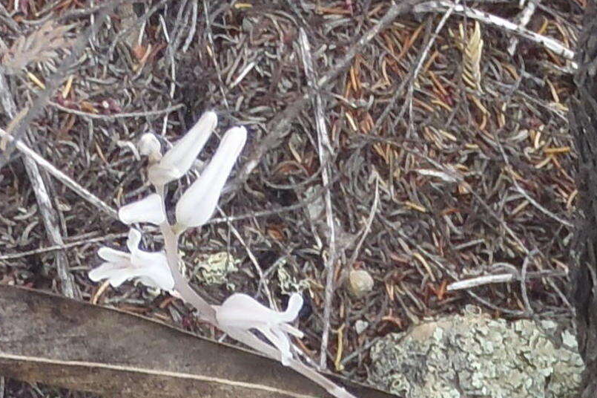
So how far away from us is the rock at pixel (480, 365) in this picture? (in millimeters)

About 369 millimeters.

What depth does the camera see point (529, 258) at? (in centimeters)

About 38.1 centimeters.

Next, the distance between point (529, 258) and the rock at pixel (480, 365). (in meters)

About 0.029 meters.

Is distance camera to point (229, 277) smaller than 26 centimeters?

Nope.

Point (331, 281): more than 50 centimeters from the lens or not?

Nope.

